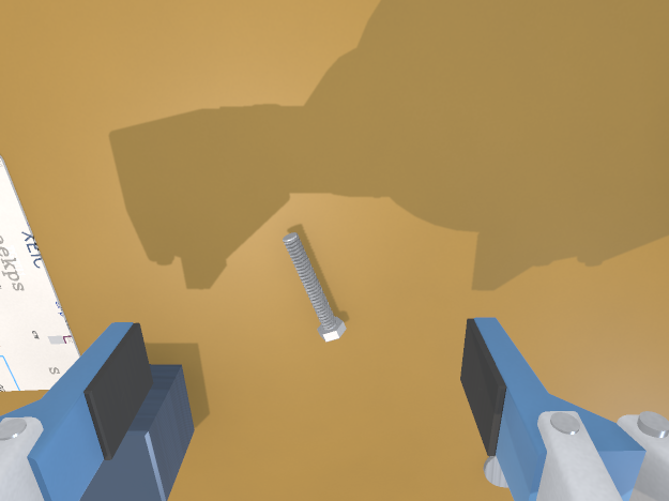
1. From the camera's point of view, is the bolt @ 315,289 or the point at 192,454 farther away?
The point at 192,454.
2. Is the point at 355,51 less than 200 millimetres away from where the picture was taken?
Yes.
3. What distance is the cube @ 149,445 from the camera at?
136 millimetres.
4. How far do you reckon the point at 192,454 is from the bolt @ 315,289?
94 millimetres.
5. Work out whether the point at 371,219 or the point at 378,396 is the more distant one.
The point at 378,396.
